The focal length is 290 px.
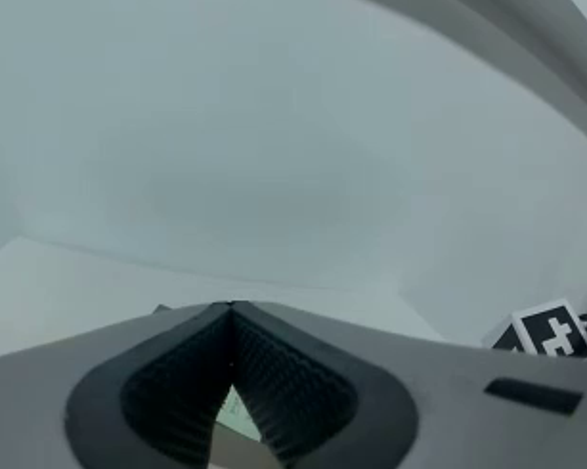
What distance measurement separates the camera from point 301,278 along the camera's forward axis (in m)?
0.596

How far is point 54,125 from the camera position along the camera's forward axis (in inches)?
13.27

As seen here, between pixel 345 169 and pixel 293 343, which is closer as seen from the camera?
pixel 293 343

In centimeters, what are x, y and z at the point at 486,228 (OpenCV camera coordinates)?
(50.0, 0.5, 72.1)

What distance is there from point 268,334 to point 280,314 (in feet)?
0.050

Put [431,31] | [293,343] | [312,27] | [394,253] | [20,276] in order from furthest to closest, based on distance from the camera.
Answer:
[394,253] → [431,31] → [312,27] → [20,276] → [293,343]

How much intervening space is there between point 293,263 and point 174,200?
0.840 ft

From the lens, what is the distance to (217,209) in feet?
1.583

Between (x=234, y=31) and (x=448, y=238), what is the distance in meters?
0.641

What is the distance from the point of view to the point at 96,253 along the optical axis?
0.454 m

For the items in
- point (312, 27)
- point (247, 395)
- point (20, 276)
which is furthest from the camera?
point (312, 27)

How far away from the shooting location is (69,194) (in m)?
0.394

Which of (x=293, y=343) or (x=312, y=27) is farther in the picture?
(x=312, y=27)

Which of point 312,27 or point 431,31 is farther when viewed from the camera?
point 431,31

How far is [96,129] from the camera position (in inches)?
14.27

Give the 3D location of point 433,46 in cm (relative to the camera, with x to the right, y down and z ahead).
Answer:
(29.3, -34.6, 48.1)

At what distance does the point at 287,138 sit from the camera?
0.465m

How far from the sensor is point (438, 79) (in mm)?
511

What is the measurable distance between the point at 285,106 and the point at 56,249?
47.8cm

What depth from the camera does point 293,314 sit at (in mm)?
109

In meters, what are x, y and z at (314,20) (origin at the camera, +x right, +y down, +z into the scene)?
(0.050, -0.344, 0.394)

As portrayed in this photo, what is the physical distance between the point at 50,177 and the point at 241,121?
0.345 m

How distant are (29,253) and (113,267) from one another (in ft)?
0.496
